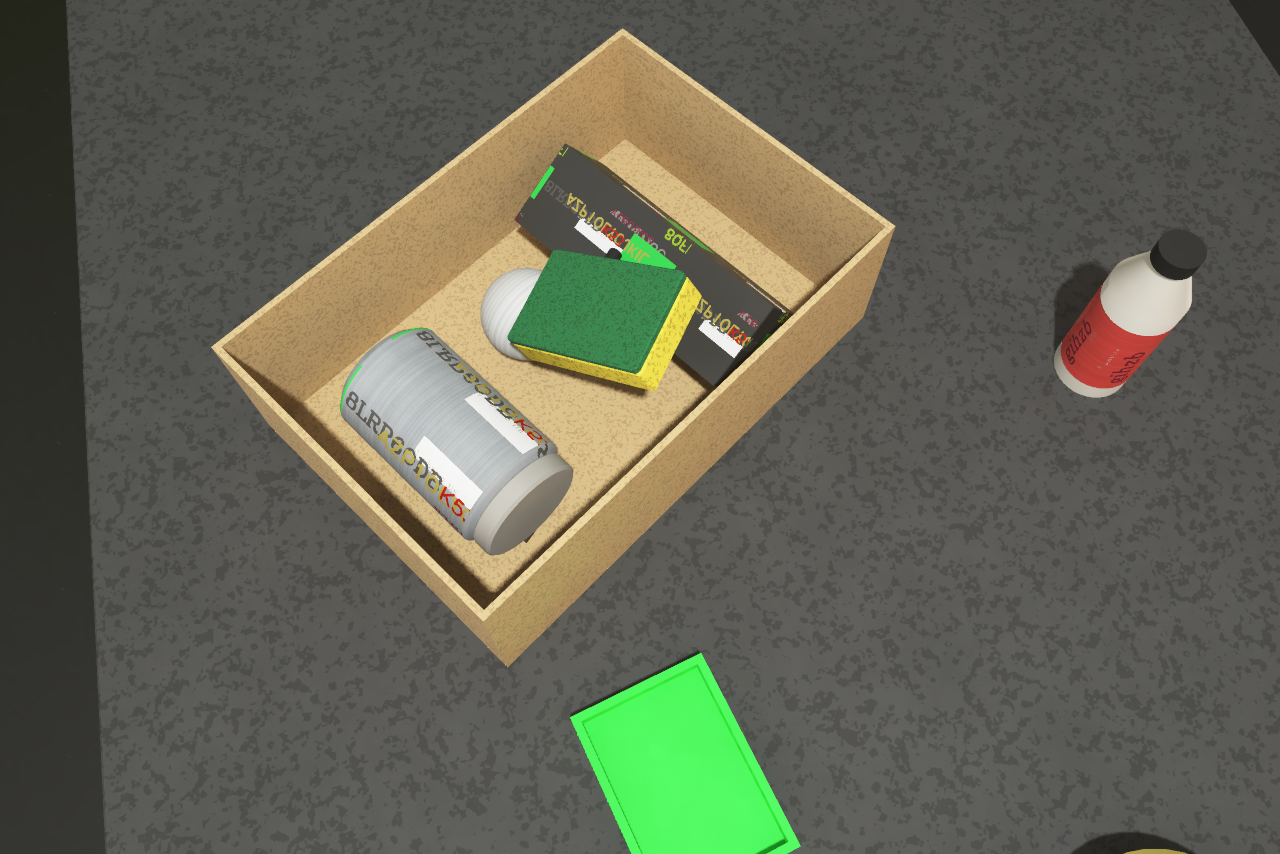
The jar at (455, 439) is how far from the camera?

65.8 cm from the camera.

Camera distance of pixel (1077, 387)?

Estimated at 80.6 cm.

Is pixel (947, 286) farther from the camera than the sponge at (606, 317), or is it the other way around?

Pixel (947, 286) is deeper.

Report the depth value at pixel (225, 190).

The camera is 89.5 cm from pixel (225, 190).

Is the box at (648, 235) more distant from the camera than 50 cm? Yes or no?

yes

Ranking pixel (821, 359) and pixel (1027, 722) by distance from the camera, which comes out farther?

Pixel (821, 359) lies farther out.

